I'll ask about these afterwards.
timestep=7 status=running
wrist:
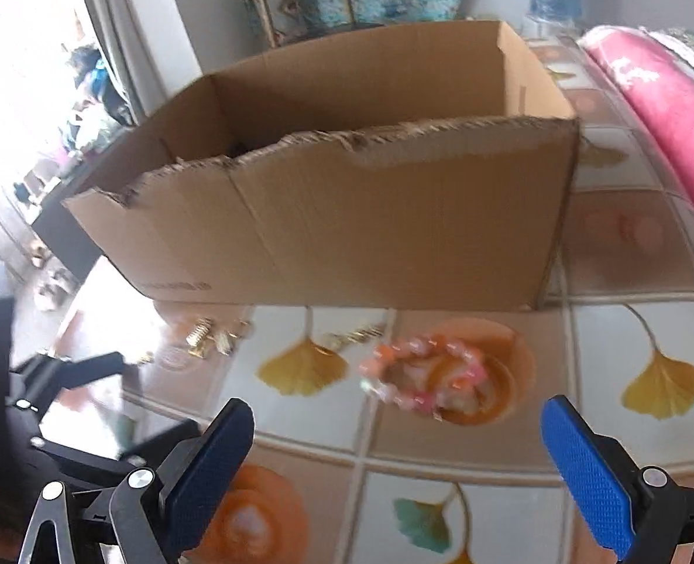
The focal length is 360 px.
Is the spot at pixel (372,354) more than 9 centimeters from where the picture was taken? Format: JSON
{"estimate": true}

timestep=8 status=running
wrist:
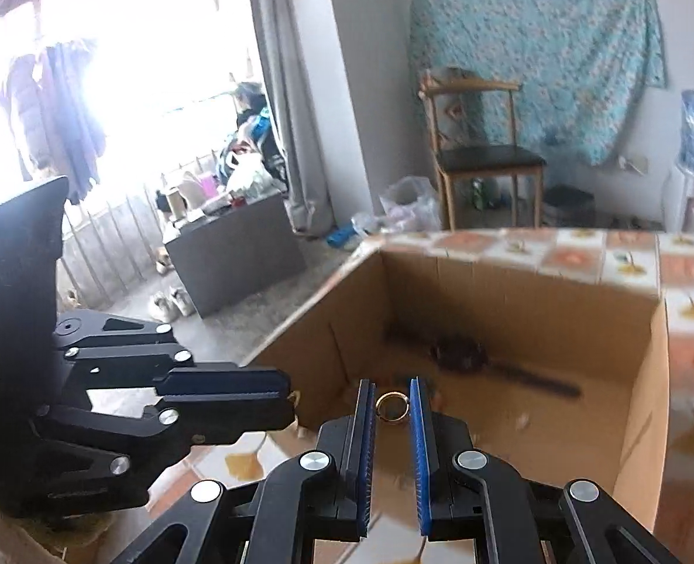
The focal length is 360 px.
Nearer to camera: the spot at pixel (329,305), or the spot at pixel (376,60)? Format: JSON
{"estimate": "spot at pixel (329,305)"}

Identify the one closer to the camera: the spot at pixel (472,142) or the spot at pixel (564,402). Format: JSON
{"estimate": "spot at pixel (564,402)"}

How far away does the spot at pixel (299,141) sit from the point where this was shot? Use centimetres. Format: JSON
{"estimate_cm": 172.2}

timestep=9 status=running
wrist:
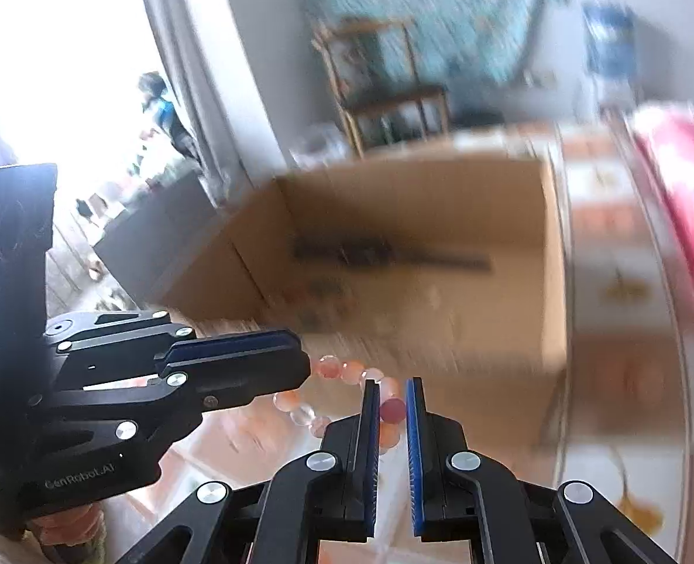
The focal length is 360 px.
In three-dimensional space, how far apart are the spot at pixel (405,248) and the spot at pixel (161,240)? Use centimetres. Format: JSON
{"estimate_cm": 133.5}

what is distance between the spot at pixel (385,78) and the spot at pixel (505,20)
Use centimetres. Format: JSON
{"estimate_cm": 72.5}

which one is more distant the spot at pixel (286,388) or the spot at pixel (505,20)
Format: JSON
{"estimate": "spot at pixel (505,20)"}

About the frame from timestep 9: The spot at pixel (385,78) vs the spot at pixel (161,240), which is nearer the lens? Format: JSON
{"estimate": "spot at pixel (161,240)"}

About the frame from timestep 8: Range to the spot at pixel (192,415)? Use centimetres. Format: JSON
{"estimate_cm": 11.6}

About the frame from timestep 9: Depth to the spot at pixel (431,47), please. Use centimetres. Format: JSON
{"estimate_cm": 153.3}

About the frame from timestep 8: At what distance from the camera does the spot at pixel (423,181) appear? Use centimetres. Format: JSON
{"estimate_cm": 175.5}

